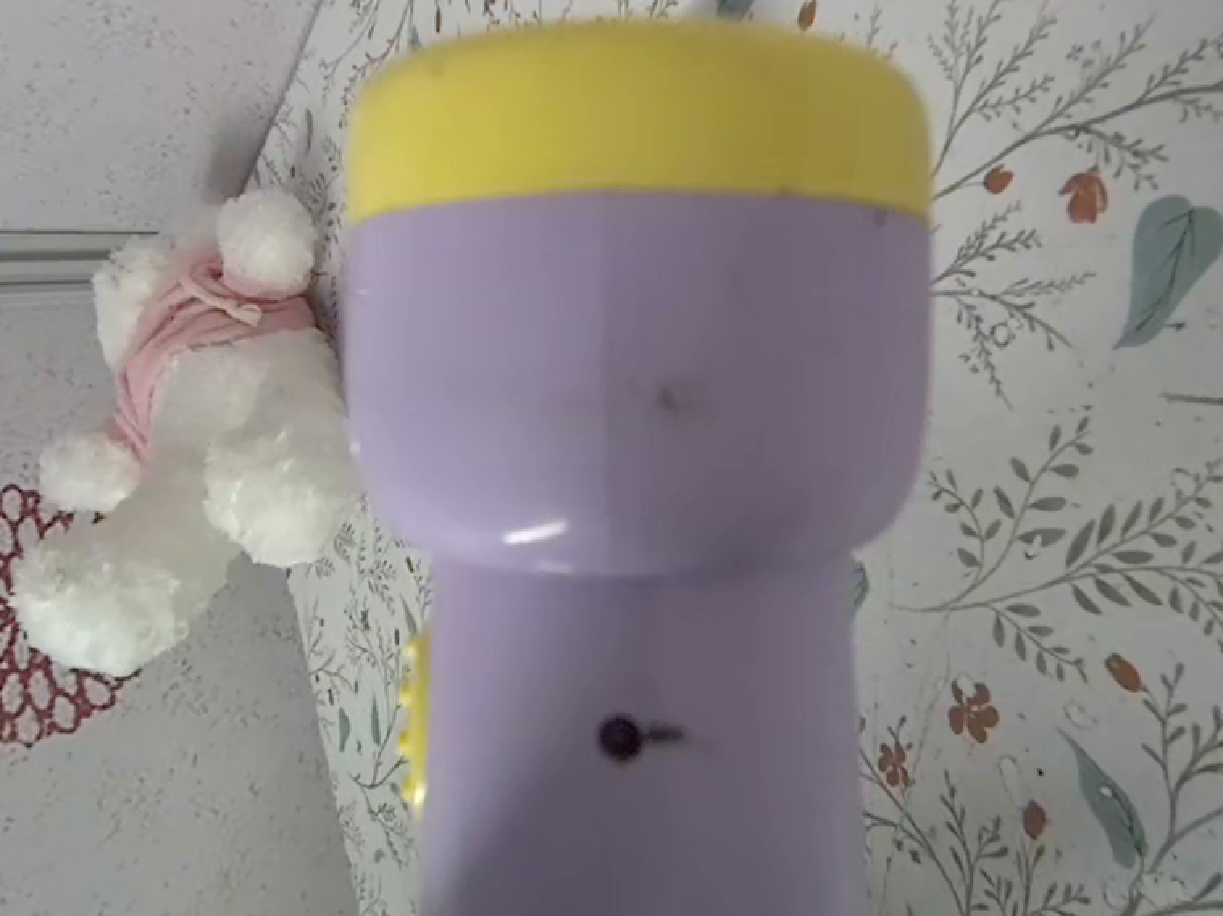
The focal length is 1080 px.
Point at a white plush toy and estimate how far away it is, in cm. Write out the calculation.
Pixel: (218, 468)
Edge pixels: (153, 655), (271, 192)
Size in the image = √((271 - 153)² + (655 - 192)²) = 478 px
Actual size ≈ 24.1 cm
Depth = focal length × actual size / size in the image = 1080 × 24.1 / 478 = 54.5 cm
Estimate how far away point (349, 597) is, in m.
0.679
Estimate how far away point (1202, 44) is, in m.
0.229
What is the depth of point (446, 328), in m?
0.077
